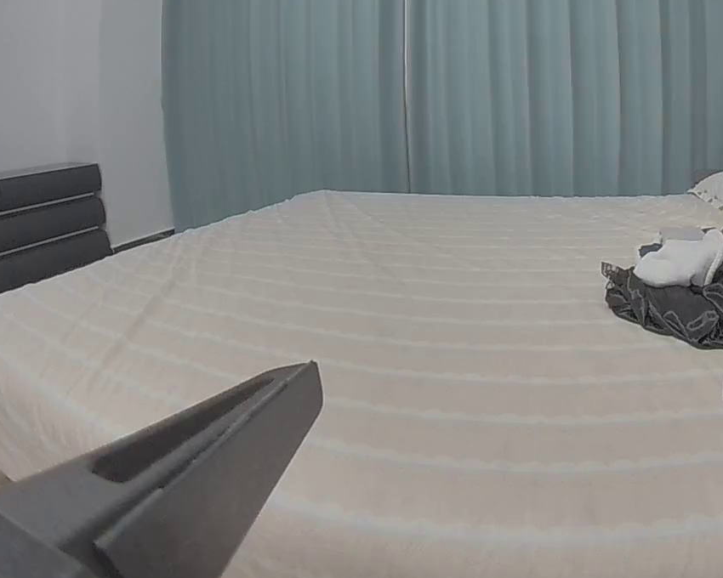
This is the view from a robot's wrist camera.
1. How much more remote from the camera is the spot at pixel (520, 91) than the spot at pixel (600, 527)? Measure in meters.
1.36m
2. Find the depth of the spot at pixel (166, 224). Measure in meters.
2.88m
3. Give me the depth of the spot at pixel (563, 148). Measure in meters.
1.70m
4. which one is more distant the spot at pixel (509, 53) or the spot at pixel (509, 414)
The spot at pixel (509, 53)
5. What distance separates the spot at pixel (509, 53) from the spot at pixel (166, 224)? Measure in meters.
2.33m
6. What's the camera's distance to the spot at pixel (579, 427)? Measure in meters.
0.44m
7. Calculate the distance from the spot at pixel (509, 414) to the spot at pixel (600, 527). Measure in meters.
0.18m
